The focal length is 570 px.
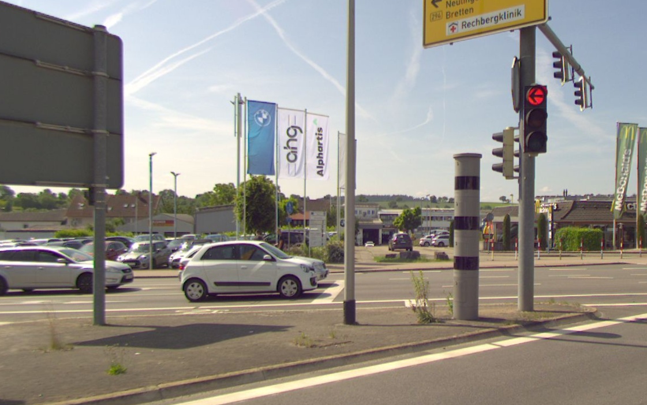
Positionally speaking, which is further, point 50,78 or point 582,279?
point 582,279

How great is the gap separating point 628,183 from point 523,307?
3438 cm

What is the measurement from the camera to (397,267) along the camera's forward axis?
83.0ft

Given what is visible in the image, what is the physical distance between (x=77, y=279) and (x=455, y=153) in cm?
1478

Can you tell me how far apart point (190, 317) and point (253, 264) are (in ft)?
13.1

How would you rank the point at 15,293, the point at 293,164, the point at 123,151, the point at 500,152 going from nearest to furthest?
the point at 500,152, the point at 123,151, the point at 15,293, the point at 293,164

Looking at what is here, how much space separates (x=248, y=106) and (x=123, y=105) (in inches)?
697

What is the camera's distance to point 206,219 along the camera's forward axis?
8086cm

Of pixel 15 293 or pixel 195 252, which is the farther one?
pixel 15 293

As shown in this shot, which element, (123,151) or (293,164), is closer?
(123,151)

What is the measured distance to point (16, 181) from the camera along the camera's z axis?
10090mm

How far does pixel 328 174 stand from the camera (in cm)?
3253

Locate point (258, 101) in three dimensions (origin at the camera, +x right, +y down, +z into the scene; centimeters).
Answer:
(-310, -477, 2927)

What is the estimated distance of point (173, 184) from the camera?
46.1 m

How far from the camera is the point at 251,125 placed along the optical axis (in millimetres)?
28885

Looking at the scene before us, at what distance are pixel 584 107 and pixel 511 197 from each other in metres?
62.0

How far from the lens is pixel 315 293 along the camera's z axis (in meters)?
16.1

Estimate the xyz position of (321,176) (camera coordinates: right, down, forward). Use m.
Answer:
(-0.05, -1.38, 32.25)

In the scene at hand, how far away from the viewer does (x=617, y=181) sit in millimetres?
39460

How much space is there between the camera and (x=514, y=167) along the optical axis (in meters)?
9.90

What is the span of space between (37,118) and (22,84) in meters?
0.56

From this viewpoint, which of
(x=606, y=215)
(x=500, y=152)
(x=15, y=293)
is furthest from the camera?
(x=606, y=215)

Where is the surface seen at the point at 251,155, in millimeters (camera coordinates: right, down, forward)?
(-3441, -2216, 28842)
